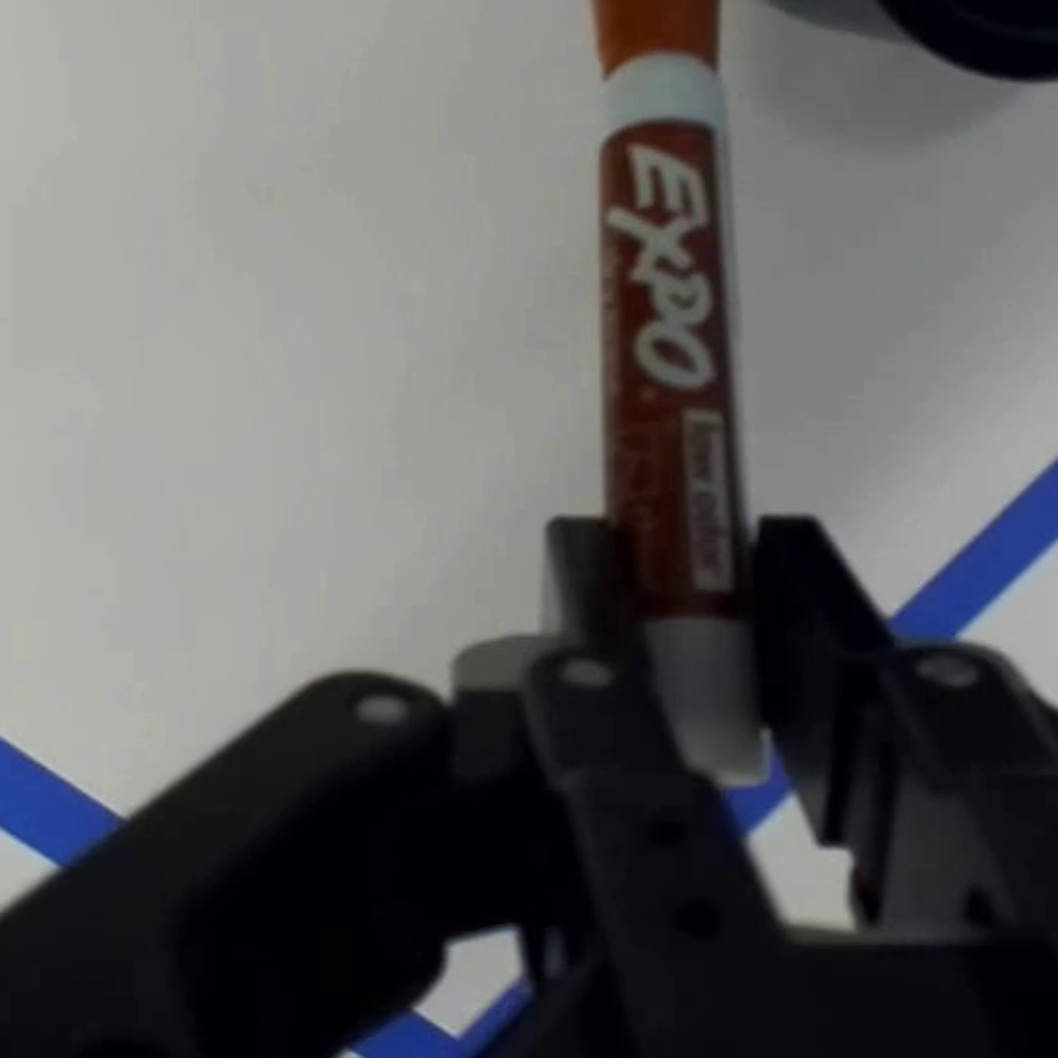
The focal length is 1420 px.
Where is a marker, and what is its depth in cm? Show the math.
Pixel: (667, 417)
Edges: (602, 340), (728, 333)
Size in pixels = √((728 - 602)² + (340 - 333)²) = 126 px
Physical size ≈ 1.7 cm
Depth = focal length · physical size / size in pixels = 1420 · 1.7 / 126 = 19.2 cm
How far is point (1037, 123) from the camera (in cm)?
39.4
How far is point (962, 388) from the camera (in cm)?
41.9
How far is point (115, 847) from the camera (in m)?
0.102
